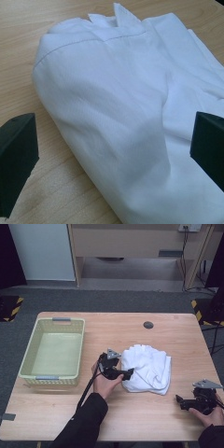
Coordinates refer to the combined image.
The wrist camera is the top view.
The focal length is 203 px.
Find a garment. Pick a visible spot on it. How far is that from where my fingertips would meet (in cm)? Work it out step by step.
Where the fingertips would meet: pixel (110, 125), depth ≈ 11.4 cm
Garment: pixel (129, 116), depth ≈ 11.4 cm
Forward = object depth - fingertip depth = 11.4 - 11.4 = 0.0 cm
Right of the fingertips ≈ 1.1 cm
Down from the fingertips ≈ -0.5 cm
Total distance = √(forward² + right² + down²) = √(0.0² + 1.1² + (-0.5)²) = 1.2 cm
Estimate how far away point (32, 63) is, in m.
0.191
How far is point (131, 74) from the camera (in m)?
0.143
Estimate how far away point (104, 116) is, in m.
0.114
